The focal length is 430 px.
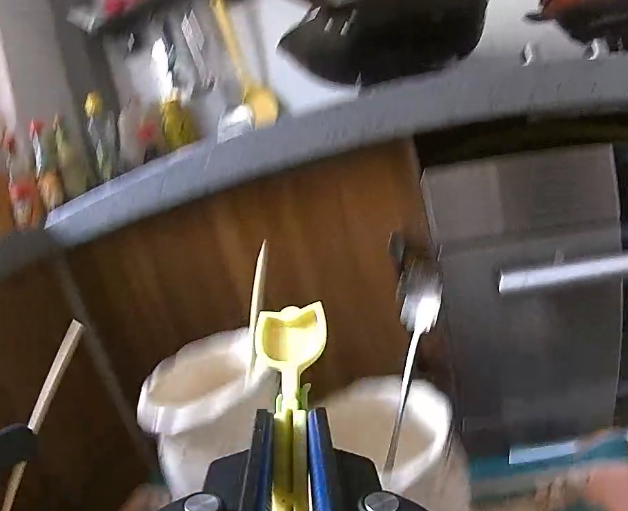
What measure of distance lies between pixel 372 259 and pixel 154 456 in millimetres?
472

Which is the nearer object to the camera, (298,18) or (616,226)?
(616,226)

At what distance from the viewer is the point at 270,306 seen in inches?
18.40

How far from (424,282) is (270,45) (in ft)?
2.914

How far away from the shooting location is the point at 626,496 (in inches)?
7.66

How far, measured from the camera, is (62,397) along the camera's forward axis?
1.537ft

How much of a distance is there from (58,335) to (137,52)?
835 millimetres

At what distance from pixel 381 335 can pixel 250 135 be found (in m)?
0.245

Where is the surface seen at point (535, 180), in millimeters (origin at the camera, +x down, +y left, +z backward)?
(-77, -210, -362)

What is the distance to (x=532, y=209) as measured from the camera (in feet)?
1.215

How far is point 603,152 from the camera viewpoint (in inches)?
13.19

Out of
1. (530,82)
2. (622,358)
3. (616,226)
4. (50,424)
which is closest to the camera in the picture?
(530,82)

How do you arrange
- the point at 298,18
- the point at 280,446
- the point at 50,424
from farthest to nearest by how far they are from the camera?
the point at 298,18 > the point at 50,424 > the point at 280,446

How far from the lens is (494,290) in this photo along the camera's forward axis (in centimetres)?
40.1

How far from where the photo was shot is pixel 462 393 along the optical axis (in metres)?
0.446

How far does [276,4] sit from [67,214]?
2.380ft

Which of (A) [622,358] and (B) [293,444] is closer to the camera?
(B) [293,444]

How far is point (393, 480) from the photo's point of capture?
0.502 ft

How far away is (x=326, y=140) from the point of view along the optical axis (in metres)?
0.374

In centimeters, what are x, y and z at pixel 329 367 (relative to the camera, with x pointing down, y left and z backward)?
(12.7, -1.8, -47.2)

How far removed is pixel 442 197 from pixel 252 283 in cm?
22.1

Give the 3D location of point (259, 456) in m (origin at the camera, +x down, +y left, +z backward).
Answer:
(0.048, 0.013, -0.092)

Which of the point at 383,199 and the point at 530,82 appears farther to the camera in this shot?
the point at 383,199
